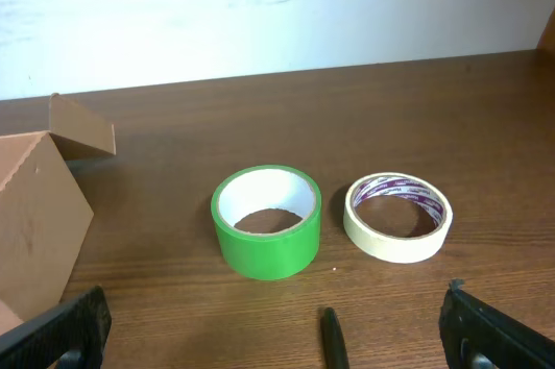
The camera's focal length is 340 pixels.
(1) What distance is the green tape roll seen at (268, 255) from the robot's fingertips in cm?
Solution: Approximately 16.3 centimeters.
(2) Does the robot need to move its hand up or down, as its camera sees things, to point at the slim dark pen?
Solution: Down.
(3) I'd like the distance from the camera to the pale tape roll seen at (395, 249). Answer in cm.
Solution: Approximately 27.3 centimeters.
(4) How much approach distance remains between the fingertips and the slim dark pen in cm?
Solution: Approximately 10.2 centimeters.
(5) Checking alignment with the pale tape roll seen at (395, 249): does the arm go left or right?
Solution: Right.
(6) so is the slim dark pen left of the tool tip or what
(Y/N)
Solution: N.
